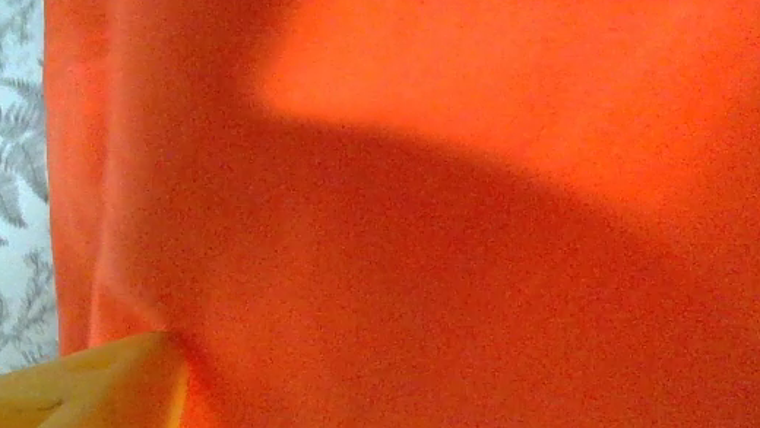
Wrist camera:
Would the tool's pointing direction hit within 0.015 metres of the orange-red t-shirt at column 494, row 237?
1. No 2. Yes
1
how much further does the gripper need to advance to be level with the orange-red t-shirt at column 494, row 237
0.006 metres
